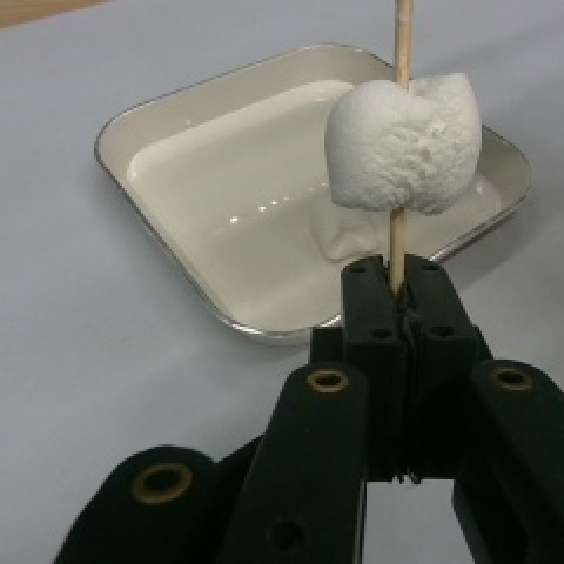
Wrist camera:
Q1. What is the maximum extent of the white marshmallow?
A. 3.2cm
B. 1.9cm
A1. A. 3.2cm

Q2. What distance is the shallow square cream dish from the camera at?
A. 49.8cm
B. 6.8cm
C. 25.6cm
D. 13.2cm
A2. C. 25.6cm

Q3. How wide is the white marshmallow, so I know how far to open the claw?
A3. 2.3cm.

